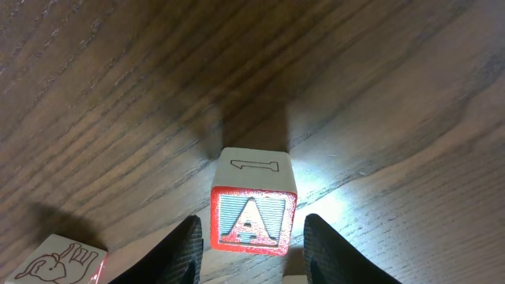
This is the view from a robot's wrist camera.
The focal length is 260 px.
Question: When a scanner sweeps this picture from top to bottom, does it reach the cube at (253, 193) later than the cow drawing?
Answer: no

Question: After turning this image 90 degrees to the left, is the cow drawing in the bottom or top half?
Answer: bottom

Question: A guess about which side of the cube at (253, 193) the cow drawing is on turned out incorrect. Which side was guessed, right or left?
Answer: right

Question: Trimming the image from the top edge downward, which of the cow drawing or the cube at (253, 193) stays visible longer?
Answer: the cow drawing

